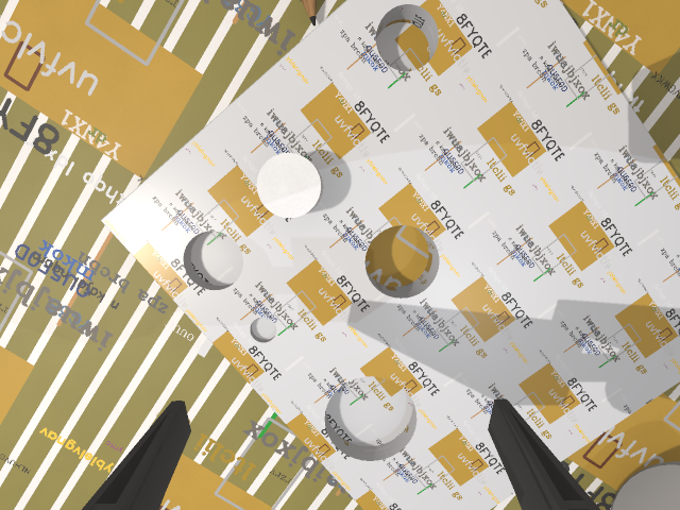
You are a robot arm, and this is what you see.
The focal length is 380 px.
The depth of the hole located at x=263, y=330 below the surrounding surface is 0.4 cm.
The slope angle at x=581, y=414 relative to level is 0°.
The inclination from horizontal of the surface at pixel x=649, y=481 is 90°.
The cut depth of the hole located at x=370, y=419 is 1.0 cm.
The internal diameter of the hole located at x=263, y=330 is 1.2 cm.
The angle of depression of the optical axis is 81°.
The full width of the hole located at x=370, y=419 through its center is 4.2 cm.
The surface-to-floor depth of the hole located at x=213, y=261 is 0.8 cm.
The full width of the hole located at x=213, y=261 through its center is 2.6 cm.
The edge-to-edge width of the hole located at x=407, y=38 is 2.4 cm.
